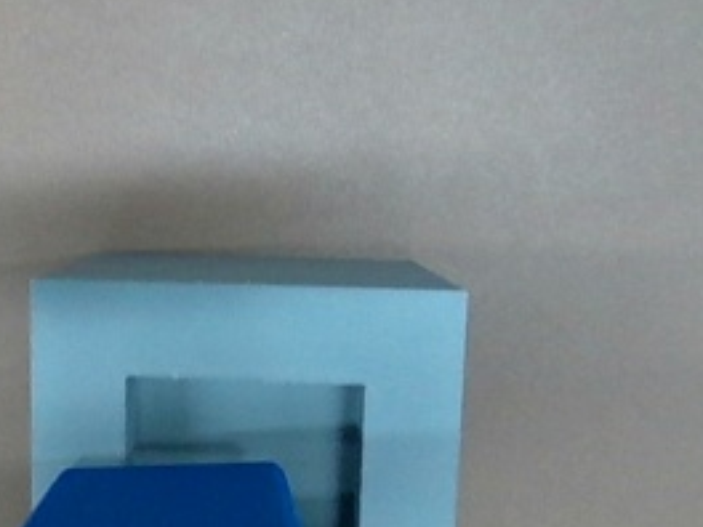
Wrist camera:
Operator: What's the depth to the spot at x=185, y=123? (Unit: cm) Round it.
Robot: about 29cm
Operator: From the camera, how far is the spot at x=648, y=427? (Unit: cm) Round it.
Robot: about 30cm
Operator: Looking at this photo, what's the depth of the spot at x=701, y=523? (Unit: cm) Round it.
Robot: about 31cm
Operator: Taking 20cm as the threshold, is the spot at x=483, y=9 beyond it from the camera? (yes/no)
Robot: yes
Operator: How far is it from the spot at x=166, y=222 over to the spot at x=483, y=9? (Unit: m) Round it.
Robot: about 0.11m
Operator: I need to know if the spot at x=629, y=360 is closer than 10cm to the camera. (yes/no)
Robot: no
